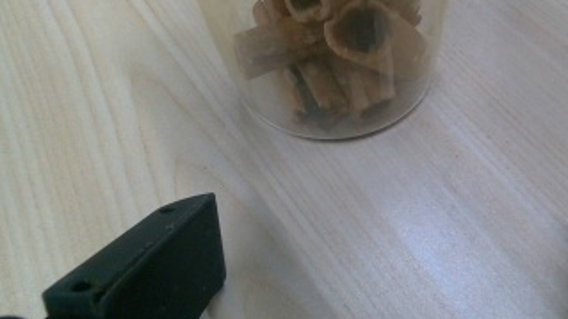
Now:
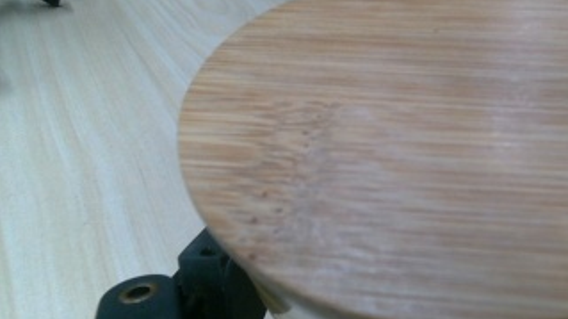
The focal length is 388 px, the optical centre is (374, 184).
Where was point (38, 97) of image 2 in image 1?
out of view
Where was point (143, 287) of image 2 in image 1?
on the gripper
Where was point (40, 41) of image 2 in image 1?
out of view
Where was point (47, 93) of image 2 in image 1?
out of view
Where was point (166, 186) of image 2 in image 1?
out of view
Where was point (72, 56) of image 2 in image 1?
out of view
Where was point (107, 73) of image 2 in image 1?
out of view
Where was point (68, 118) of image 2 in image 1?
out of view
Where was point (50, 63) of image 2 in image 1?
out of view
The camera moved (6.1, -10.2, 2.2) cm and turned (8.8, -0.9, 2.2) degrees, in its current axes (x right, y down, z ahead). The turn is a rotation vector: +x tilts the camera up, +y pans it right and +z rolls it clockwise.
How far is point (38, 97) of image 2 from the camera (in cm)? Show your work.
Match in image 1: out of view, so can't triangulate
Depth by eye ≈ 21.2 cm
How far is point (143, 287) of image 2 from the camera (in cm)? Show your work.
Match in image 1: it moves with the camera, so can't triangulate
Depth by eye ≈ 6.6 cm
